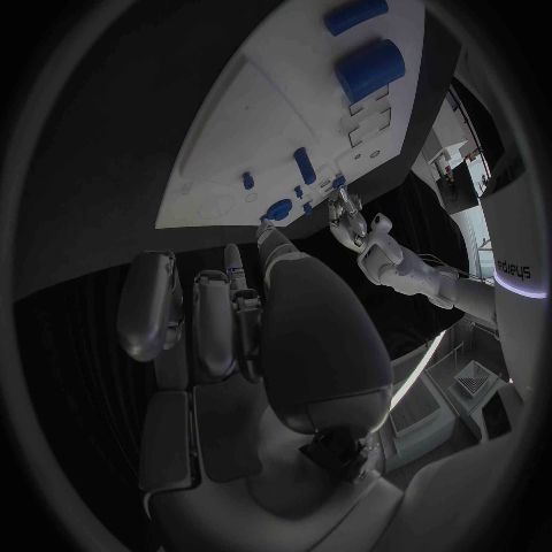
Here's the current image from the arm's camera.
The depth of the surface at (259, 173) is 7.2 in.
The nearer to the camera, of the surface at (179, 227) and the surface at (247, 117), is the surface at (247, 117).
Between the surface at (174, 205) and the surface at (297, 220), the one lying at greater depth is the surface at (297, 220).
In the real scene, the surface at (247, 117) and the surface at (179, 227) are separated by 7.8 in, point to point.
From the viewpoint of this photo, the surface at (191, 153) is 4.4 in away.
